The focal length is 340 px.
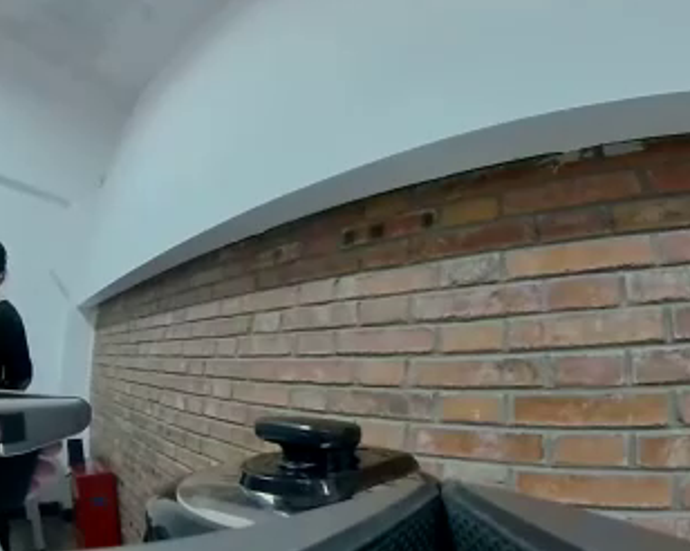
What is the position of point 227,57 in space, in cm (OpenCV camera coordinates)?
(-53.2, -91.7, 137.1)

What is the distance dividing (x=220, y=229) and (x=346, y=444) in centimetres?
79.9

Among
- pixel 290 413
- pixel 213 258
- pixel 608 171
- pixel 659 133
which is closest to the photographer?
pixel 659 133

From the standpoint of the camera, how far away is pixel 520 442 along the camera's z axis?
0.41 m

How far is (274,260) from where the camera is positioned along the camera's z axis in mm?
937

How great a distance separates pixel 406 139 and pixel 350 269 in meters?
0.30

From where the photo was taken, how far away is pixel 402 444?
0.54 m

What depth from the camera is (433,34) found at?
0.58 metres

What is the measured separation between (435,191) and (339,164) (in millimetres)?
191

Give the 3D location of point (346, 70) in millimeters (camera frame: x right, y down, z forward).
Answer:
(-15, -452, 720)

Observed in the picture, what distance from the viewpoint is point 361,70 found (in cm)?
68.2

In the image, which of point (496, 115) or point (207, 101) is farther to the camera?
point (207, 101)

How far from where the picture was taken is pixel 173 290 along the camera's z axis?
1.36m

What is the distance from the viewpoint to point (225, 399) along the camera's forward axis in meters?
0.94

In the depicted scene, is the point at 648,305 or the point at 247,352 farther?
the point at 247,352

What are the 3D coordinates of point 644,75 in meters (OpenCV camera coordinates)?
(0.370, -0.288, 0.310)

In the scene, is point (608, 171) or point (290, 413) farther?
point (290, 413)

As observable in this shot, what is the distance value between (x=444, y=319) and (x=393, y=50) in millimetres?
548

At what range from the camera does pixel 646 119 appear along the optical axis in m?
0.34

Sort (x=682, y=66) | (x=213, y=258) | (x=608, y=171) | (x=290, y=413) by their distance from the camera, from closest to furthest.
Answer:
(x=682, y=66) → (x=608, y=171) → (x=290, y=413) → (x=213, y=258)

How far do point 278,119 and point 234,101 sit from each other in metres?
0.37

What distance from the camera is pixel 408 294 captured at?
62.2 cm

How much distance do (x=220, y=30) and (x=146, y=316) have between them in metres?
1.50
